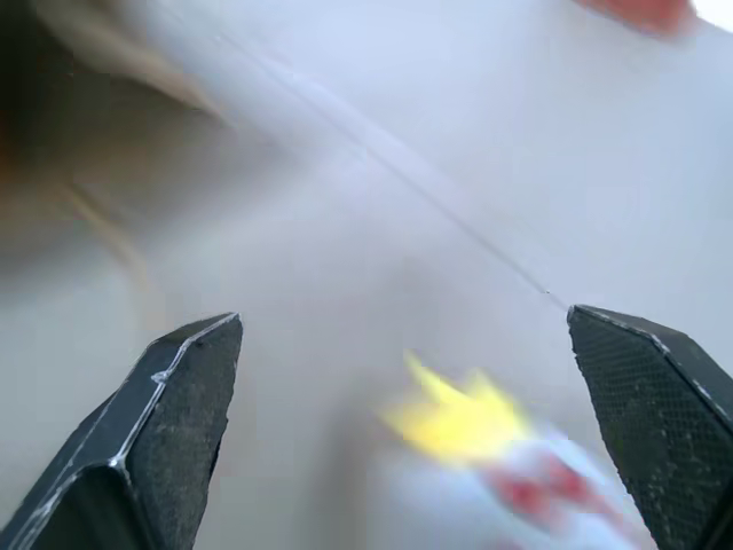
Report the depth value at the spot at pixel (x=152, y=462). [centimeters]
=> ~6.2cm
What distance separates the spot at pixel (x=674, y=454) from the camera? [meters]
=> ~0.068m
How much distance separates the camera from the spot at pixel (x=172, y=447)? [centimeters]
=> ~6.6cm
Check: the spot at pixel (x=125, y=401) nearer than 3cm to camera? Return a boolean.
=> false
